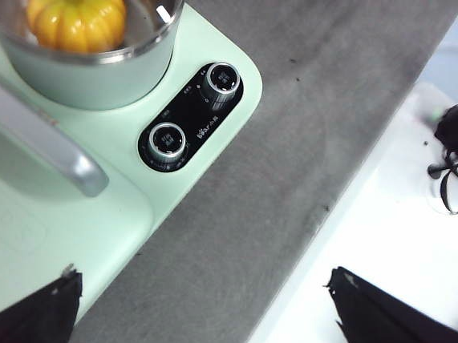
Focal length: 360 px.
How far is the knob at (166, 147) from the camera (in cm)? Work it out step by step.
Physical span ≈ 3.7 cm
Edges: (166, 123), (166, 163)
Span in the image = 163 − 123 = 40 px
Depth = focal length × physical span / span in the image = 360 × 3.7 / 40 = 33.3 cm
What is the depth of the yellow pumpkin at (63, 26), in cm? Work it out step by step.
Physical span ≈ 7.4 cm
Edges: (29, 26), (124, 26)
Span in the image = 124 − 29 = 95 px
Depth = focal length × physical span / span in the image = 360 × 7.4 / 95 = 28.0 cm
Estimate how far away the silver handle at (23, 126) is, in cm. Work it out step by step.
Physical span ≈ 2.4 cm
Edges: (15, 138), (36, 110)
Span in the image = √((36 − 15)² + (138 − 110)²) = 35 px
Depth = focal length × physical span / span in the image = 360 × 2.4 / 35 = 24.7 cm
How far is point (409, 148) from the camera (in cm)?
45.7
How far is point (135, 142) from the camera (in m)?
0.335
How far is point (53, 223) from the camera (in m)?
0.279
